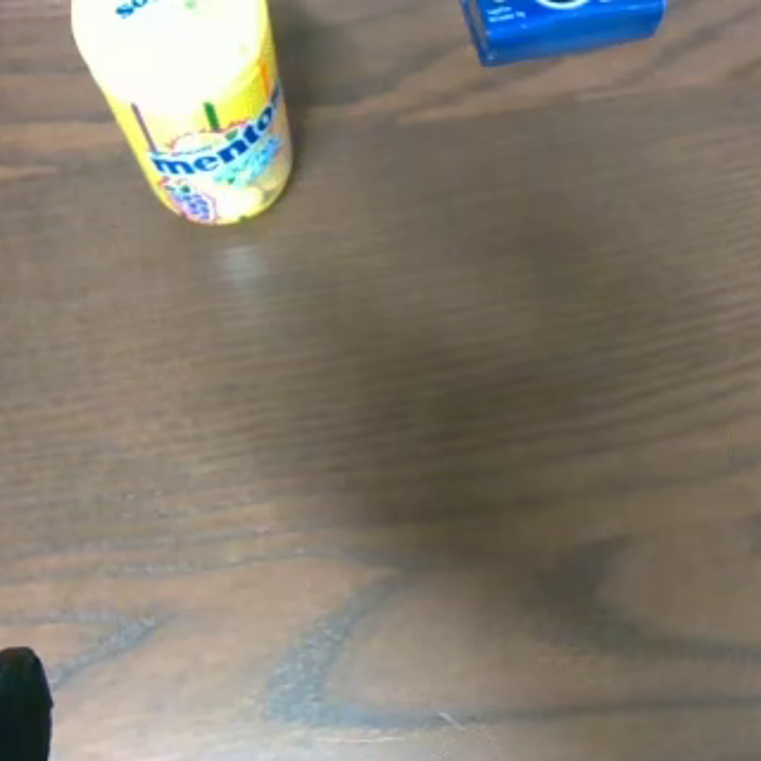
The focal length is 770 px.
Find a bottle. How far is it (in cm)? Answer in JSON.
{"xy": [179, 60], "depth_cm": 21.8}
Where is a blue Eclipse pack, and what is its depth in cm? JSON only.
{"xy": [524, 39], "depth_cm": 31.0}
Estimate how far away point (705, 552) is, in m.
0.268
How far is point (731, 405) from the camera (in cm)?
28.3
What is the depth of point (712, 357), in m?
0.289
